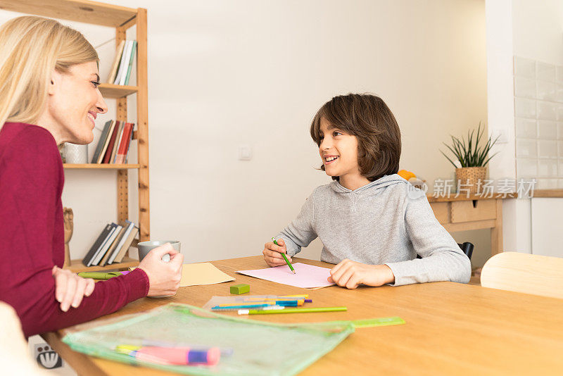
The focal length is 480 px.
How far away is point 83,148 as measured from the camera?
2248mm

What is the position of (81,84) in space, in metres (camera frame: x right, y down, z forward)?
(-0.40, -0.20, 0.95)

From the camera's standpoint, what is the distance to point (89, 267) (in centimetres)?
224

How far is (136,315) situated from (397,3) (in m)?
3.88

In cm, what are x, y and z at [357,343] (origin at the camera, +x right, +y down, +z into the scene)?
(10, 21, 64)

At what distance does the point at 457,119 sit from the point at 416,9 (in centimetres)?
108

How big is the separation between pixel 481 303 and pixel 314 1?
10.1ft

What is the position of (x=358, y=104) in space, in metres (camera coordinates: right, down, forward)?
(0.26, -0.28, 1.58)

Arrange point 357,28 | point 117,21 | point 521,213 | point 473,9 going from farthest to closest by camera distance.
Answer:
point 473,9 > point 357,28 > point 521,213 > point 117,21

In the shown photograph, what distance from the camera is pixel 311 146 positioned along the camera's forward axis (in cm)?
345

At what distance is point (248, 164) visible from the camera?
3.13 metres

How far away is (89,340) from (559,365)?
0.59 meters

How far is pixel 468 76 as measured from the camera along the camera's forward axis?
15.1ft

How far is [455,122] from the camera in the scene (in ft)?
14.7

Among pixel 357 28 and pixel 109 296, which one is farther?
pixel 357 28

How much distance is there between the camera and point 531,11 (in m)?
3.04

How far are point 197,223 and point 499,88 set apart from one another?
81.6 inches

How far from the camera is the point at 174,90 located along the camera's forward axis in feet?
9.25

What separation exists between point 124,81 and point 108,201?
2.17 ft

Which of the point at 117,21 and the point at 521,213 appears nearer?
the point at 117,21

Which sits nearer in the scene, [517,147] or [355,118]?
[355,118]

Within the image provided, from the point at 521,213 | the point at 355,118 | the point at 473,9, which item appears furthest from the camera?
the point at 473,9

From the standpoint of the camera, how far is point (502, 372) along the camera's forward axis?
21.4 inches
